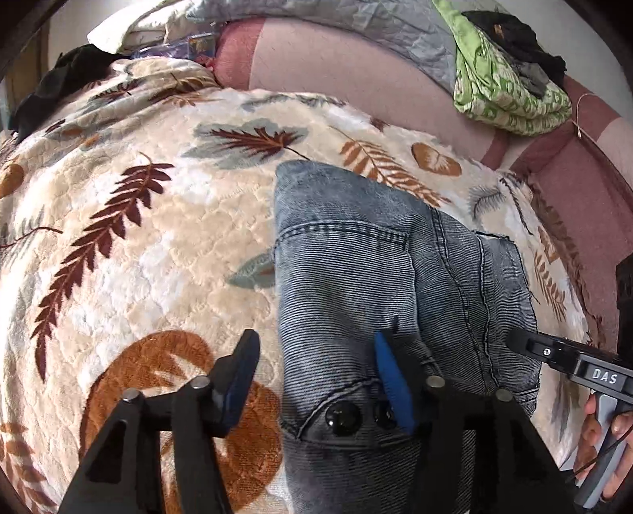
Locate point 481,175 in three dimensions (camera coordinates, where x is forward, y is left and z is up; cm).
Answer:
(45.8, -38.0, 19.5)

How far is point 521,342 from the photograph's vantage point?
14.0cm

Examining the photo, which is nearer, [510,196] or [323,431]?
[323,431]

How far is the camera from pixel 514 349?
13.6cm

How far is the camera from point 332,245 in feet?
0.429

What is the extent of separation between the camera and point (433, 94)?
16.96 inches

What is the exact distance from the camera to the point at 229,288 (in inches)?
6.19

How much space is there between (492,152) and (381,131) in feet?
1.367

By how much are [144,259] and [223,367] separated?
11.9 cm

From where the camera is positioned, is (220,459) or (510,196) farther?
(510,196)

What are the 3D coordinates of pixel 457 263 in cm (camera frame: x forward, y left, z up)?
(15.7, -10.1, -0.4)

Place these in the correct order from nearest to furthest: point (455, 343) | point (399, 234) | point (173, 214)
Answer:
point (455, 343)
point (399, 234)
point (173, 214)

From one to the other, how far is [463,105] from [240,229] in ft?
1.773

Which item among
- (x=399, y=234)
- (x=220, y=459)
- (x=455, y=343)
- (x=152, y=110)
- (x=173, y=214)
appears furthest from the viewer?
(x=152, y=110)

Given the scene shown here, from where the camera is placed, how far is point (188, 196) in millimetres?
191

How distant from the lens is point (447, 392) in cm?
6.4

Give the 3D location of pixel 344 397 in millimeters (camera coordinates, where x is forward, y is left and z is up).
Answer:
(82, -11, -53)

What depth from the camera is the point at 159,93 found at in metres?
0.285

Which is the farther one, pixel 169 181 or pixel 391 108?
pixel 391 108

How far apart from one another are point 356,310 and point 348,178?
10.1 cm

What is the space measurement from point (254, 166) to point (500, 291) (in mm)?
259

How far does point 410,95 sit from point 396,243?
49.1cm

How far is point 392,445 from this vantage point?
73 mm
